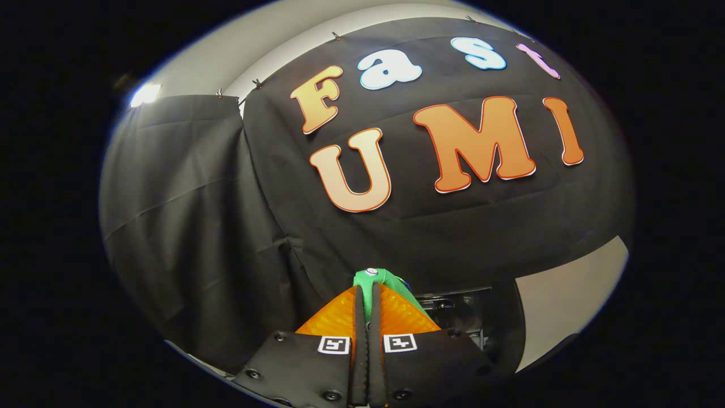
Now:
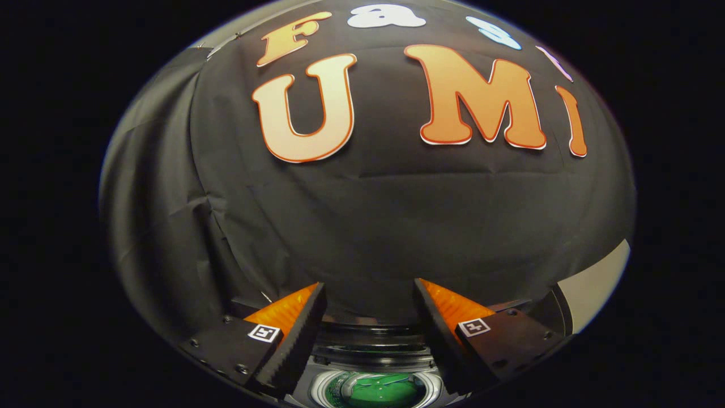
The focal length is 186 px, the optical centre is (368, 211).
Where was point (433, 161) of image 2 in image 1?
[447, 203]
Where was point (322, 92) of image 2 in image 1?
[364, 162]
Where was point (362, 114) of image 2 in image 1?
[393, 176]
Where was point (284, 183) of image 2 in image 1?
[347, 226]
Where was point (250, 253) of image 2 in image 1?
[322, 276]
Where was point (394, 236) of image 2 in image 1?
[428, 257]
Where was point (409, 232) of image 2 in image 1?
[439, 253]
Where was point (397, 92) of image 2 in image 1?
[415, 157]
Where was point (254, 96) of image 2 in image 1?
[311, 161]
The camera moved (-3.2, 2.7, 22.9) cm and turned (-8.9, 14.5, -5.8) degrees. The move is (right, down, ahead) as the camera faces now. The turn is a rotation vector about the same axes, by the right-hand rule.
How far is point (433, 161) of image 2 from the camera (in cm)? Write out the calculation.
Same point in image 1: (447, 203)
Lens distortion: too large to triangulate
Depth ≈ 39.9 cm
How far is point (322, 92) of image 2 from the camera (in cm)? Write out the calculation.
Same point in image 1: (364, 162)
Lens distortion: too large to triangulate
Depth ≈ 35.9 cm
